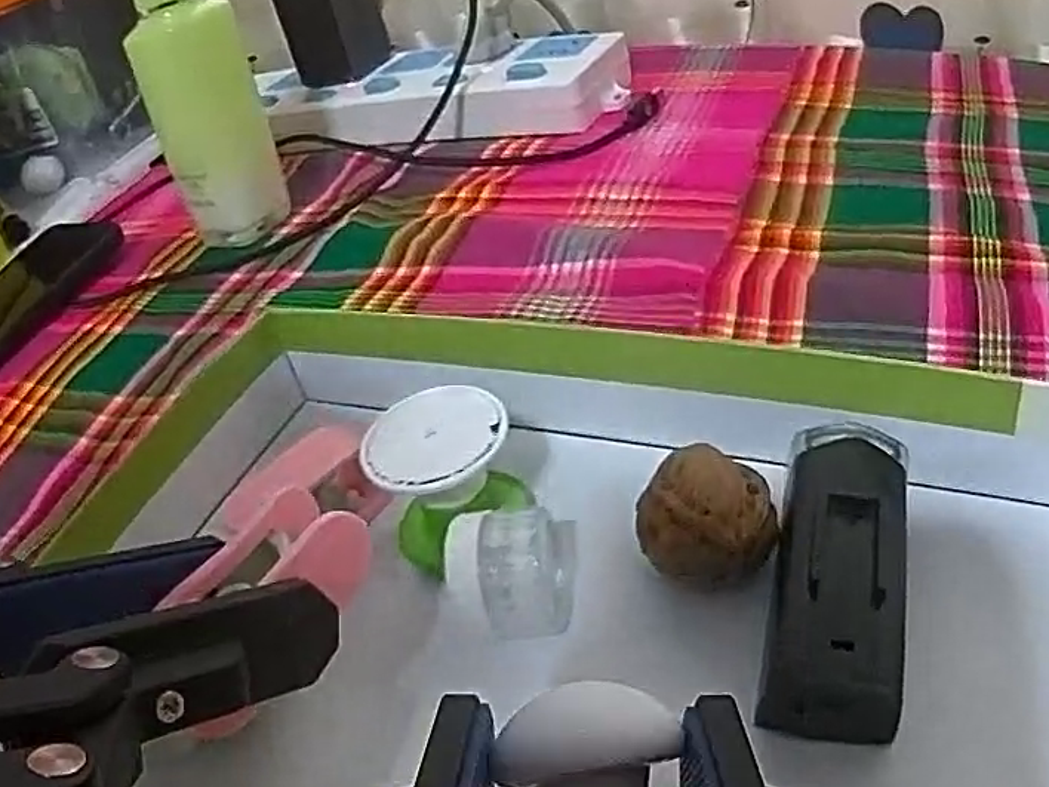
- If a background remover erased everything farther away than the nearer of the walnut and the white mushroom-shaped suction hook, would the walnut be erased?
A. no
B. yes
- B.
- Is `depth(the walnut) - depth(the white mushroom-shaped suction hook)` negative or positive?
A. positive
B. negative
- A.
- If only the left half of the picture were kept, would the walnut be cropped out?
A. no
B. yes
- B.
